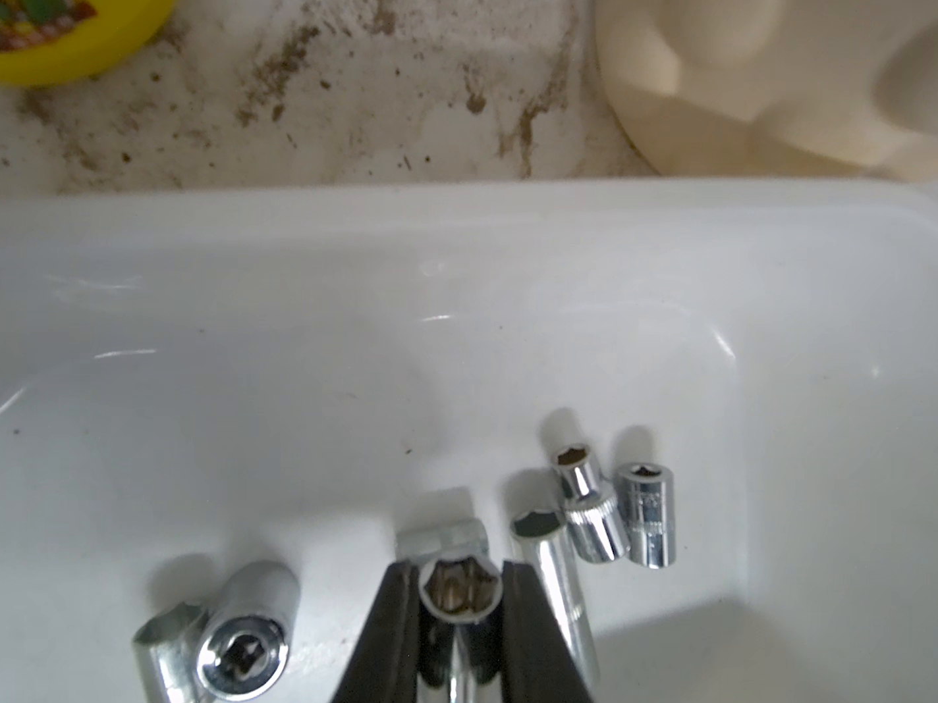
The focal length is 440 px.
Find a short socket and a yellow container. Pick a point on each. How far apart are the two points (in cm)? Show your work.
Short socket: pixel (643, 481), depth ≈ 13.1 cm
Yellow container: pixel (20, 6), depth ≈ 6.7 cm
Gap in the image plane ≈ 14.9 cm
Depth gap = 13.1 - 6.7 = 6.4 cm
Straight-line distance = √(gap in the image plane² + depth gap²) = √(14.9² + 6.4²) = 16.2 cm
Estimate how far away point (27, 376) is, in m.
0.10
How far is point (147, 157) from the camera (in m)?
0.10
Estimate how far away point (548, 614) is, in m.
0.08
